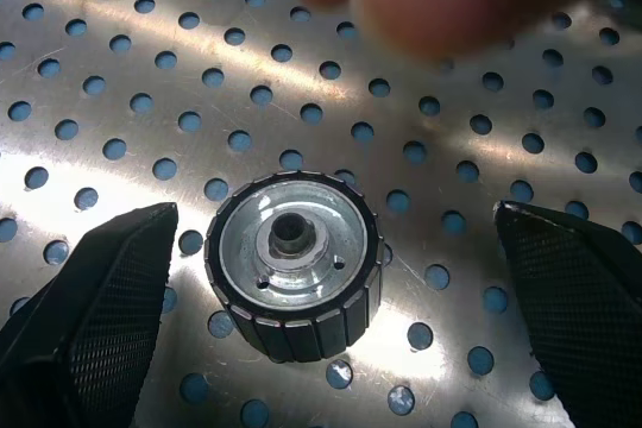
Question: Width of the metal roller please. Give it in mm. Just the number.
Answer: 35

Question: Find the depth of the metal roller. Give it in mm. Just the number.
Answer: 92

